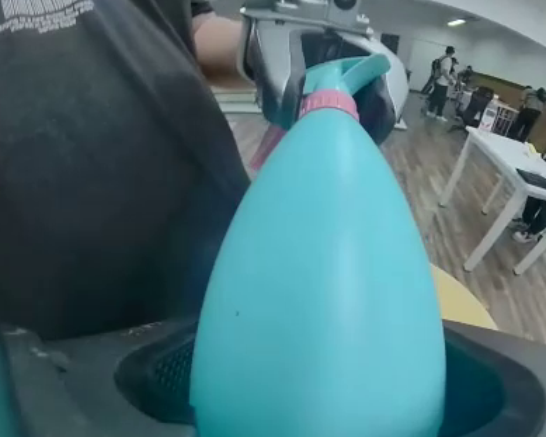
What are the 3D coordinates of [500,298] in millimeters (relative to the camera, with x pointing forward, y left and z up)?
(949, -1602, -628)

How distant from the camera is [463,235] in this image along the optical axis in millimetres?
1449

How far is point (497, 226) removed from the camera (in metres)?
0.88

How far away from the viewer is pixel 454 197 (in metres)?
1.84

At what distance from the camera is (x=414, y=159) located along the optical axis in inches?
99.79

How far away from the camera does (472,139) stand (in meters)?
1.17

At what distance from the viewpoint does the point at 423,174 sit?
2228 mm

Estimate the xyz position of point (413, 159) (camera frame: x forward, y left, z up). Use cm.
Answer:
(253.8, -198.1, 85.4)

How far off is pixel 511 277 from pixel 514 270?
3.44 inches

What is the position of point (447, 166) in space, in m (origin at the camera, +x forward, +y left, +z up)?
(2.326, -2.443, 0.744)

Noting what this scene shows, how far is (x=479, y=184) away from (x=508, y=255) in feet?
4.22

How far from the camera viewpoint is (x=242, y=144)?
313.6 cm

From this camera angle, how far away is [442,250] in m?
1.39

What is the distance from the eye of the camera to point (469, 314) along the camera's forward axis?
353mm
